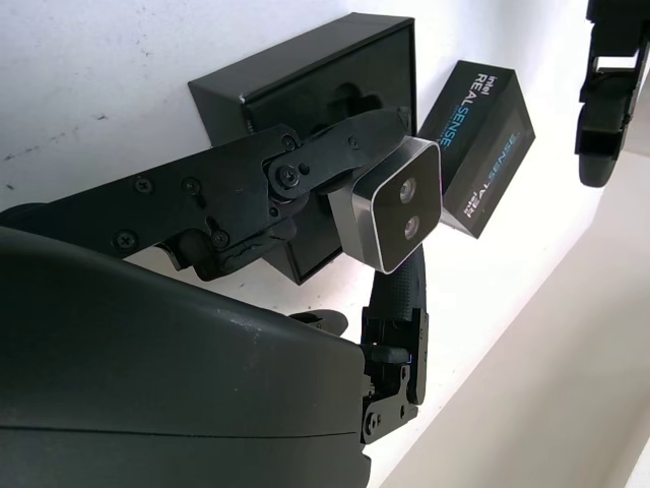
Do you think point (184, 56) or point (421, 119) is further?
point (421, 119)

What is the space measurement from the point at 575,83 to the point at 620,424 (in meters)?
0.845

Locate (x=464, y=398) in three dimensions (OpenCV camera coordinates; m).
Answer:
(0.334, 0.386, 1.007)

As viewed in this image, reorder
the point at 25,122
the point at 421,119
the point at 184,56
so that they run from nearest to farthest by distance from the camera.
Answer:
the point at 25,122
the point at 184,56
the point at 421,119

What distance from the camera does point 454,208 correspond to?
0.859 ft

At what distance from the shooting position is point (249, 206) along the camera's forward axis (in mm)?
93

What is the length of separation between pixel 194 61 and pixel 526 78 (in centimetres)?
30.3

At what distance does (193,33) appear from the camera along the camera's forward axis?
141mm

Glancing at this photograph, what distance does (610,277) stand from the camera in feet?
3.734

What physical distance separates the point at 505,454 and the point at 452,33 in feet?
3.162

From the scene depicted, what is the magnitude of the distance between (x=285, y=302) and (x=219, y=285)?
0.054m

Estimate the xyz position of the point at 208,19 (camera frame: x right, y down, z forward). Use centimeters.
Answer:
(-4.5, -8.1, 14.2)

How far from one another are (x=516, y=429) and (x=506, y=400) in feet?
0.229

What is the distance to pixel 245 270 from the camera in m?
0.210

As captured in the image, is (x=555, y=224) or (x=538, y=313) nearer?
(x=555, y=224)

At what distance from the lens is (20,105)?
0.117m

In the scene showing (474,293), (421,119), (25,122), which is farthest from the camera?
(474,293)

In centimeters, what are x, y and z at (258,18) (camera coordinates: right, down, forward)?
(-2.9, -8.9, 15.5)

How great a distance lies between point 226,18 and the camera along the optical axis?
14.7cm

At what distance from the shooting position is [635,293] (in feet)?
3.582

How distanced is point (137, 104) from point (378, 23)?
9.9 cm

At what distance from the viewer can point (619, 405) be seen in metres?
0.926

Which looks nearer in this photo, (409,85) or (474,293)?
(409,85)
